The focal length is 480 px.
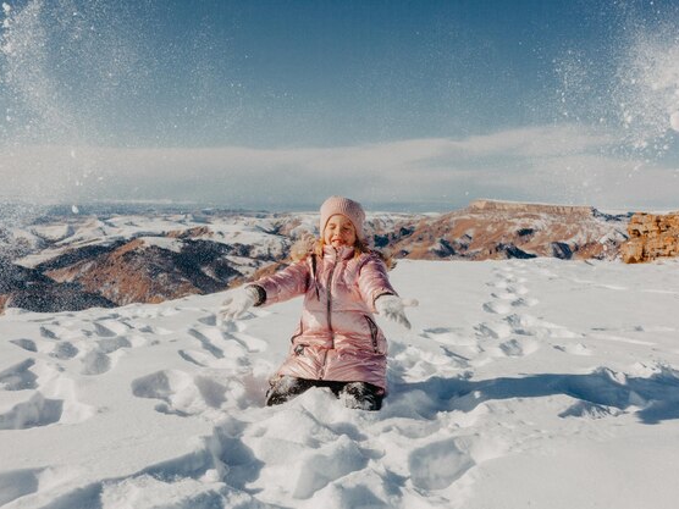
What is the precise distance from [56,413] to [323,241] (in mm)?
2387

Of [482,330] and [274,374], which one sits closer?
[274,374]

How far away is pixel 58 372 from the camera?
3918 mm

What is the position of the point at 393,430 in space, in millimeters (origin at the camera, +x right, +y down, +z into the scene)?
(321, 1043, 2846)

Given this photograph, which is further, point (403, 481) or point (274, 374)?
point (274, 374)

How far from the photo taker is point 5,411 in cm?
301

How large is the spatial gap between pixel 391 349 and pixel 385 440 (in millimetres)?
2455

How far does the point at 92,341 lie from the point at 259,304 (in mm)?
2449

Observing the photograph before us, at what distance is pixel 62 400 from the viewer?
11.1 feet

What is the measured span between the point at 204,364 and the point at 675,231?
726 inches

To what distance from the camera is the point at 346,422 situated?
2956 millimetres

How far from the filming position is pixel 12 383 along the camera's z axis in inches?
148

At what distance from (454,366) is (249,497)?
297 centimetres

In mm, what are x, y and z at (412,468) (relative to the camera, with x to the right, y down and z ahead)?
(363, 1071, 2408)

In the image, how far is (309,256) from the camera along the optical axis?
412 cm

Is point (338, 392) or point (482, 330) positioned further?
point (482, 330)

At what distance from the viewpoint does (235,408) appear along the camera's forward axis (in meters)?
3.49

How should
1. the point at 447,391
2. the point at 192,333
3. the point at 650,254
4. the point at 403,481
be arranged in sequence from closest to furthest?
1. the point at 403,481
2. the point at 447,391
3. the point at 192,333
4. the point at 650,254

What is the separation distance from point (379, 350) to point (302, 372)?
2.06 feet

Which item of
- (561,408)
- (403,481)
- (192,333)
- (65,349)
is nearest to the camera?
(403,481)

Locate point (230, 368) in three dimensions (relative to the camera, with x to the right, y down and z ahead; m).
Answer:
(-1.03, 1.07, 4.45)

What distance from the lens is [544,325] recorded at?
21.9 feet

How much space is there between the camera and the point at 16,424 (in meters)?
3.02
